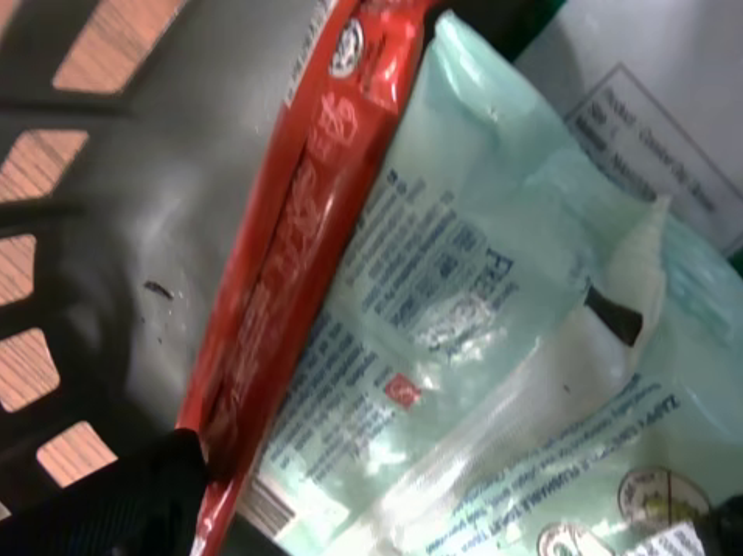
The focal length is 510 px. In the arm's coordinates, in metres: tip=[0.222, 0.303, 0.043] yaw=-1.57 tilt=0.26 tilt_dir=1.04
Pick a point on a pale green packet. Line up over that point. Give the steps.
Pale green packet: at (412, 471)
Where the gripper would land: (433, 458)
Error right in the image ≈ -0.003 m
Error up in the image ≈ 0.002 m
Image right, in the arm's axes = (cos(yaw), sin(yaw)) = (cos(-1.57), sin(-1.57)) = (0.001, -1.000)
Image up, in the arm's axes = (-sin(yaw), cos(yaw)) = (1.000, 0.001)
Move = error right × image right + error up × image up = -0.003 × (0.001, -1.000) + 0.002 × (1.000, 0.001) = (0.002, 0.003) m
Goal = tip + move = (0.222, 0.303) + (0.002, 0.003) = (0.224, 0.306) m
Distance to move = √(0.002² + 0.003²) = 0.004 m
Lined up already (within 0.02 m)? 0.004 < 0.02, so yes
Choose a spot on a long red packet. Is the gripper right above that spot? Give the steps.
Long red packet: at (358, 64)
Where the gripper would land: (433, 458)
Error right in the image ≈ -0.010 m
Error up in the image ≈ 0.069 m
Image right, in the arm's axes = (cos(yaw), sin(yaw)) = (cos(-1.57), sin(-1.57)) = (0.001, -1.000)
Image up, in the arm's axes = (-sin(yaw), cos(yaw)) = (1.000, 0.001)
Move = error right × image right + error up × image up = -0.010 × (0.001, -1.000) + 0.069 × (1.000, 0.001) = (0.069, 0.010) m
Goal = tip + move = (0.222, 0.303) + (0.069, 0.010) = (0.291, 0.313) m
Distance to move = √(0.069² + 0.010²) = 0.070 m
Lined up (within 0.02 m)? 0.070 ≥ 0.02, so no
